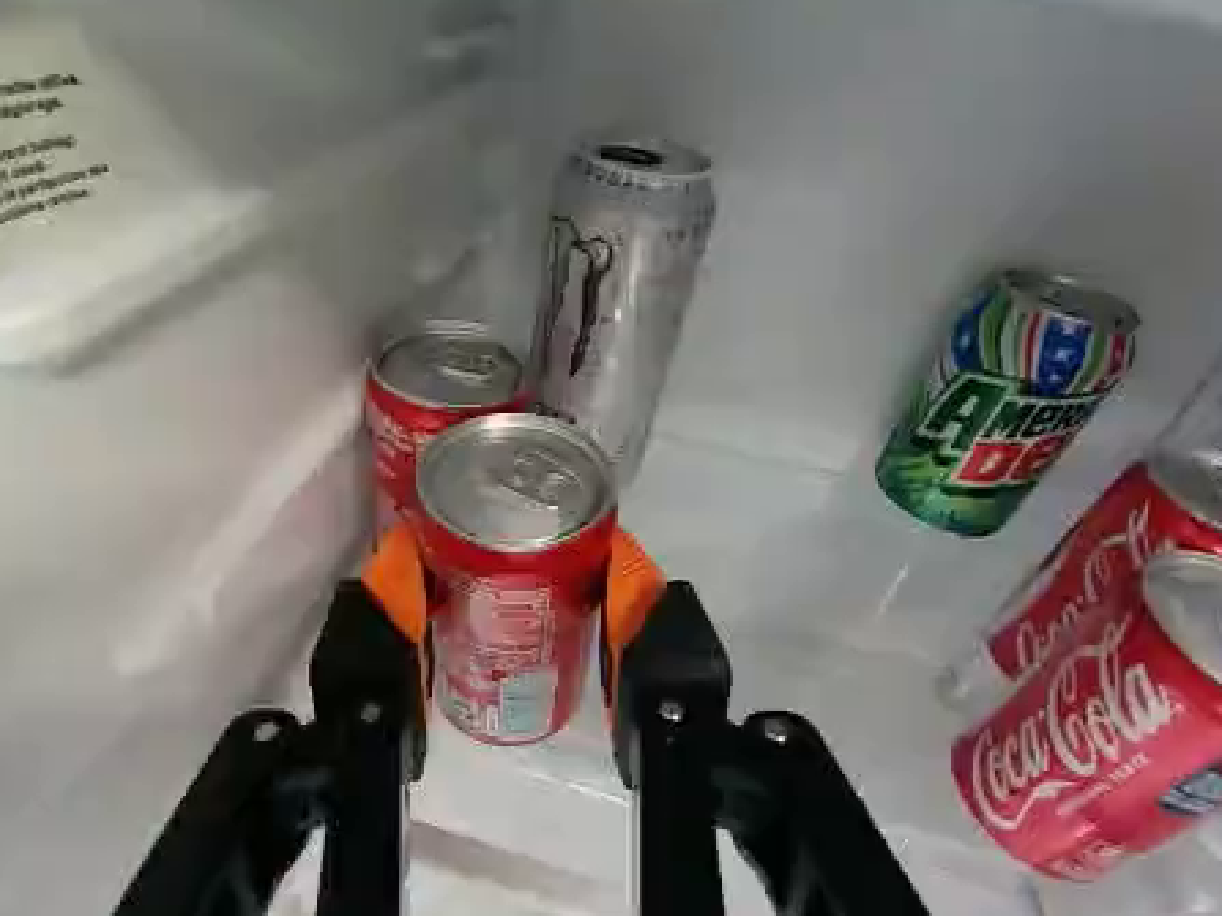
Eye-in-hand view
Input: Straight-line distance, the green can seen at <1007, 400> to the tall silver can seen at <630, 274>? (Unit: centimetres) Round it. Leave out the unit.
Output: 18
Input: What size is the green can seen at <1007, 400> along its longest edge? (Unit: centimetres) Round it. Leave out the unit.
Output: 13
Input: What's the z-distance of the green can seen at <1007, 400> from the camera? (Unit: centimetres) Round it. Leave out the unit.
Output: 29
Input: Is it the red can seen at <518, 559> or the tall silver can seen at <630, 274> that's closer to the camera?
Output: red can
